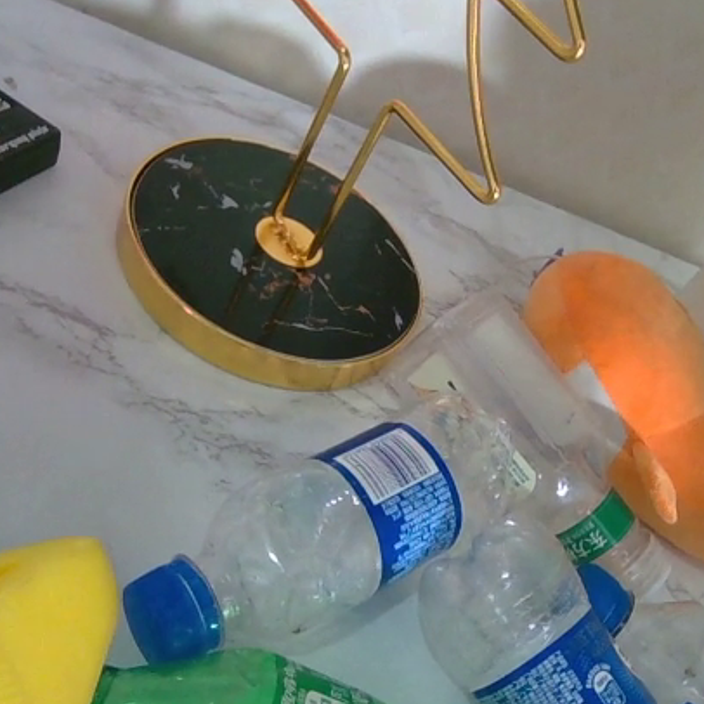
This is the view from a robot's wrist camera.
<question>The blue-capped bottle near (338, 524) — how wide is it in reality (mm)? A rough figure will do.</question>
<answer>I'd estimate 55 mm.</answer>
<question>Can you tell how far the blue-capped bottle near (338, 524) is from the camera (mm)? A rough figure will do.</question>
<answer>Roughly 224 mm.</answer>
